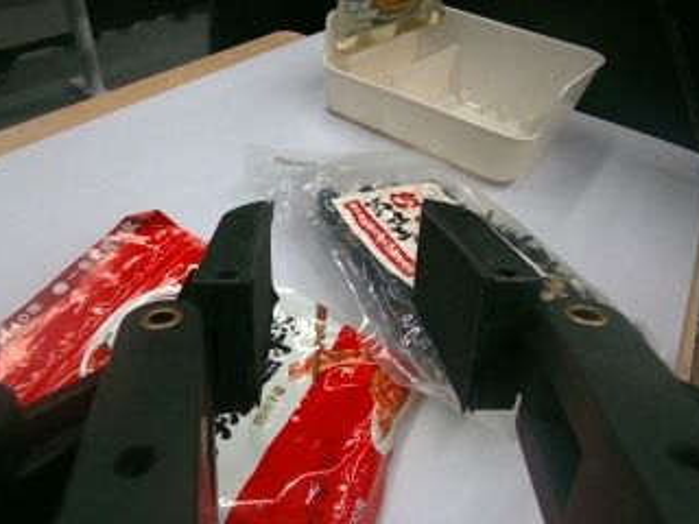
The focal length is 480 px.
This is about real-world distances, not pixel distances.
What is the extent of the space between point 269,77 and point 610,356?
1.812 ft

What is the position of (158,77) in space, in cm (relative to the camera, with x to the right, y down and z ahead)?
(-23.1, -22.3, 55.5)

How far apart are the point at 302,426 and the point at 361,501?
0.044 meters

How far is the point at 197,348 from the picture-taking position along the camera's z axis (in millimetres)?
68

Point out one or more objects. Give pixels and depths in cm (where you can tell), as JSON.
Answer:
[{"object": "clear bag", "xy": [376, 219]}, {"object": "red packet", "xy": [70, 328], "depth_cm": 24.6}]

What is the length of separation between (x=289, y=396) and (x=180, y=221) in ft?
0.565

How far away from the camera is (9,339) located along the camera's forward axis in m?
0.231

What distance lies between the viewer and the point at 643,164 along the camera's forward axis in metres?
0.503

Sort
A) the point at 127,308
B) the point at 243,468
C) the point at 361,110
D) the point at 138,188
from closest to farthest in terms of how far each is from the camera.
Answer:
the point at 243,468 → the point at 127,308 → the point at 138,188 → the point at 361,110

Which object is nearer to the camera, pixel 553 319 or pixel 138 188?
pixel 553 319

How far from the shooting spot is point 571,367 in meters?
0.066

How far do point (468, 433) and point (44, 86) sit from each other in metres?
2.175

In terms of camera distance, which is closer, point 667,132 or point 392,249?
point 392,249

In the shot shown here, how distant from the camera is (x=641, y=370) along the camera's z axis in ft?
0.214

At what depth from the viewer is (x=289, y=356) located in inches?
10.48

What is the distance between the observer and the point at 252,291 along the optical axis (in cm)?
8.0

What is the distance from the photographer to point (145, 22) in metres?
2.365

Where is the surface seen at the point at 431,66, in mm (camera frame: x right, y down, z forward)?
(83, -200, 492)
